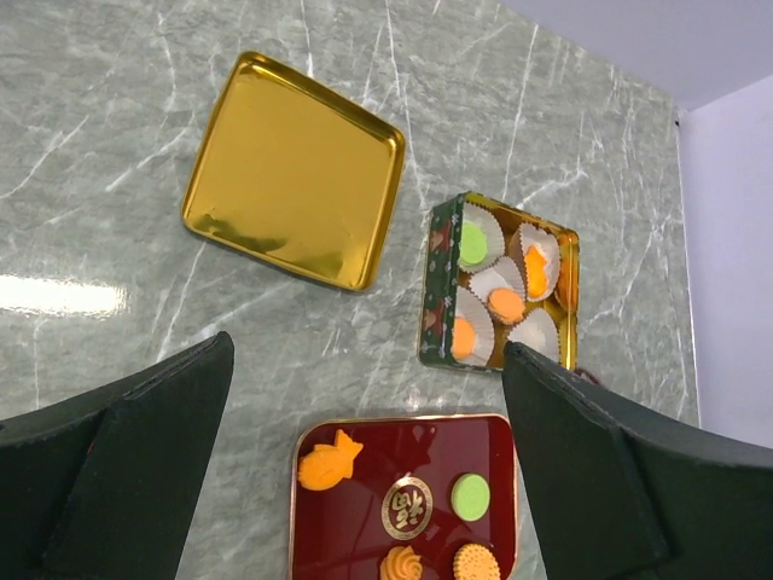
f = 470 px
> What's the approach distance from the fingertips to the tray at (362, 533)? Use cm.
Around 1.9cm.
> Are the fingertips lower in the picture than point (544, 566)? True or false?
False.
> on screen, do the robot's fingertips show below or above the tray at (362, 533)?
Above.
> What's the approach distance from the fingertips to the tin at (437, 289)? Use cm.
Around 21.4cm.
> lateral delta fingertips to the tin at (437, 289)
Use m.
Right 0.054m.
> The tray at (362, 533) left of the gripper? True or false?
True.
